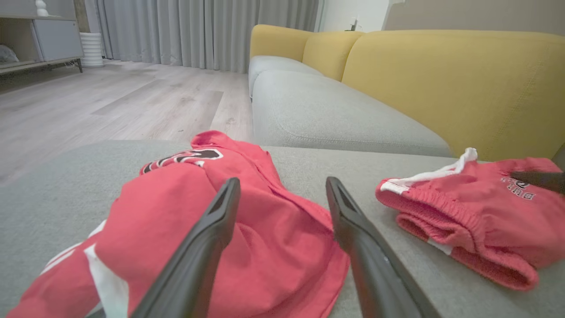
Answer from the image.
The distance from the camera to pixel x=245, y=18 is three hundred centimetres.
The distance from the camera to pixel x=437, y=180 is twenty-one centimetres.
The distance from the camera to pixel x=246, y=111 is one hundred seventy centimetres.
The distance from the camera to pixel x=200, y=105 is one hundred sixty-nine centimetres.
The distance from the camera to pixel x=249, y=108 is one hundred seventy-eight centimetres.
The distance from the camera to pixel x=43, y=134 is one hundred one centimetres.
